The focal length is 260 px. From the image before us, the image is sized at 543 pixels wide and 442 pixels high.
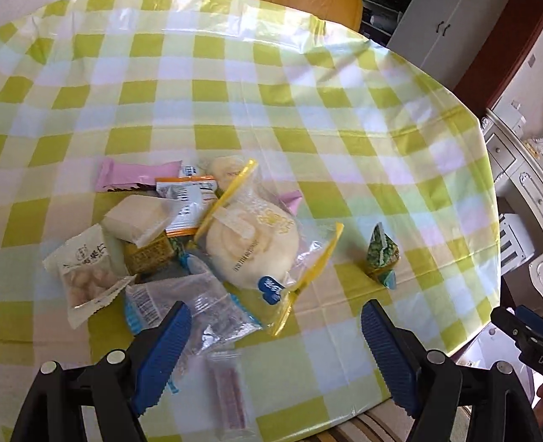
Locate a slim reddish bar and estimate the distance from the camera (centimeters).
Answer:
[230,395], 15.1 centimeters

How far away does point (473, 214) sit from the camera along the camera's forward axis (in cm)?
34.6

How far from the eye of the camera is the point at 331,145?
0.382 meters

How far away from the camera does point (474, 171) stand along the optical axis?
13.64 inches

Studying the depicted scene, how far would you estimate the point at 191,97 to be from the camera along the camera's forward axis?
0.351 metres

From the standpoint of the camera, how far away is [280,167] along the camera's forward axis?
0.318 meters

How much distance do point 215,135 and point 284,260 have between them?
0.712 ft

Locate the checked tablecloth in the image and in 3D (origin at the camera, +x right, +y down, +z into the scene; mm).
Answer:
(318, 104), at (82, -208, 425)

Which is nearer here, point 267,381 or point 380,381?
point 267,381

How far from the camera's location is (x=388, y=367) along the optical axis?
0.241ft

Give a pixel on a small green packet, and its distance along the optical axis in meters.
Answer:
(381, 254), 0.231 meters

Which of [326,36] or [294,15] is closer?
[294,15]

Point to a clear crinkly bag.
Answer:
(208,310)

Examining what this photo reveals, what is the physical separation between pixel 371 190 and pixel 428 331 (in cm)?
20.4

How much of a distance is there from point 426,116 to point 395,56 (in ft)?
0.659

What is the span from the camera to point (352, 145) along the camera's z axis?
0.395m

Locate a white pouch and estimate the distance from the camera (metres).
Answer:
(84, 268), 0.158 metres

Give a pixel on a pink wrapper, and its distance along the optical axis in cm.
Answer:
(137, 174), 22.5 cm

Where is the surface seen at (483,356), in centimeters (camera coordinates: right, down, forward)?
(49.6, 30.5, 39.1)

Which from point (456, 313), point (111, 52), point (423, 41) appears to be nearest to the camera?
point (456, 313)

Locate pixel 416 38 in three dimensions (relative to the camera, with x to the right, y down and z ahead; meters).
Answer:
(1.175, -1.534, 1.506)

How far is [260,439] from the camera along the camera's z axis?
5.52 inches

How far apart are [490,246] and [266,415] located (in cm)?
42.8
